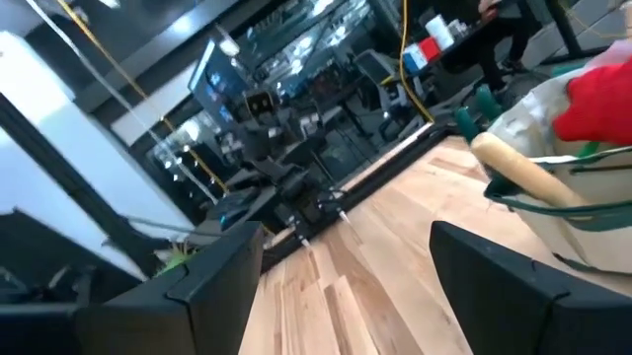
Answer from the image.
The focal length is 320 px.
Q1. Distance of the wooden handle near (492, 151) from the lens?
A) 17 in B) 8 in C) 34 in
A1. B

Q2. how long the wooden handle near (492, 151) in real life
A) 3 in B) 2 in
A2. A

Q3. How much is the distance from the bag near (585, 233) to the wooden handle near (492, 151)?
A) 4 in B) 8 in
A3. A

